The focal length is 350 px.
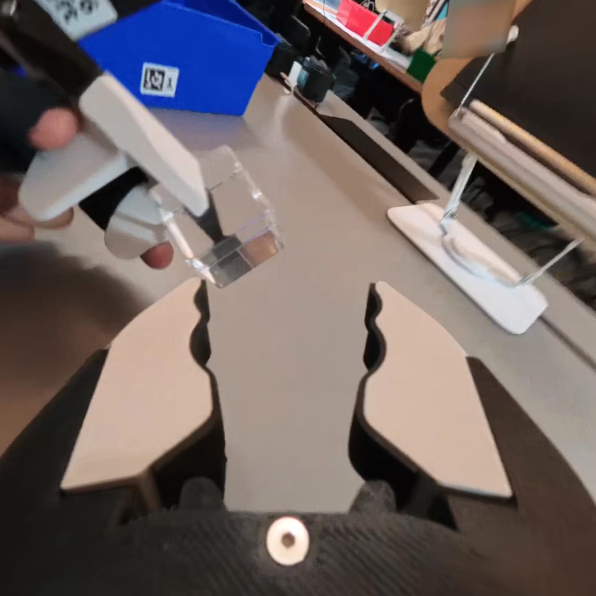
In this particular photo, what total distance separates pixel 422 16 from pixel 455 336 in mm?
1980

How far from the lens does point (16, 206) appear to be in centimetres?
15.9

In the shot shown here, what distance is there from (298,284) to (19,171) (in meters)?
0.199

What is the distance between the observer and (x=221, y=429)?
0.258ft

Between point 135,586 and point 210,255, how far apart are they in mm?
106

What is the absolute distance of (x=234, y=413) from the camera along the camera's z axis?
0.199 m

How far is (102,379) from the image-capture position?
8.0 cm

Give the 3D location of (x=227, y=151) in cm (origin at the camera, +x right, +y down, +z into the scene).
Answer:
(-2.9, -5.9, 14.0)

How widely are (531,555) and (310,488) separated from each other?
0.154 meters

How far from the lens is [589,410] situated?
363 millimetres

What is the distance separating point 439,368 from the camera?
8.9 centimetres

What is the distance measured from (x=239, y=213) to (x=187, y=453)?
94mm

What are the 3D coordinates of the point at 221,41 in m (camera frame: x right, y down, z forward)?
(-0.085, -0.278, 0.378)

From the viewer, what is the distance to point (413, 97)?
1.776 metres

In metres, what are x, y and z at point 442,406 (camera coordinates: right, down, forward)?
(0.032, 0.024, 0.078)

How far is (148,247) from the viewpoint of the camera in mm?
188

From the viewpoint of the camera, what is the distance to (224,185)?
5.34 inches

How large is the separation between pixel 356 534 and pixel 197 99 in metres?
0.480
